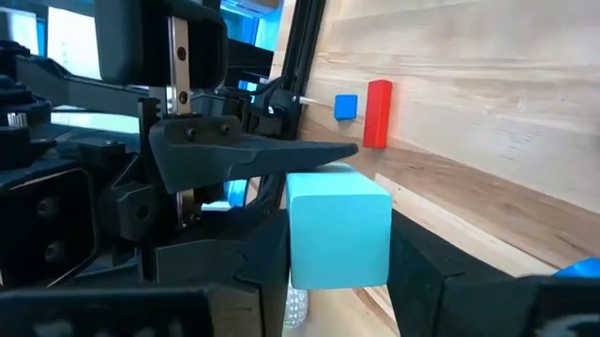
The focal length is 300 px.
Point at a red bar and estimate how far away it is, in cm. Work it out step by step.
Location: (380, 87)
Endpoints: (374, 147), (380, 80)
Size in pixels = √((380 − 374)² + (147 − 80)²) = 67 px
Actual size ≈ 7.6 cm
Distance = focal length × actual size / size in pixels = 300 × 7.6 / 67 = 34.0 cm
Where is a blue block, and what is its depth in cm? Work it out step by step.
Location: (338, 202)
Endpoints: (290, 228), (390, 222)
Size in pixels = √((390 − 290)² + (228 − 222)²) = 100 px
Actual size ≈ 3.0 cm
Distance = focal length × actual size / size in pixels = 300 × 3.0 / 100 = 9.0 cm
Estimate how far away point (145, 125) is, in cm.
14.1
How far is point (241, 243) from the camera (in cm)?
7.8
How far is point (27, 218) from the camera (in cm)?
10.7
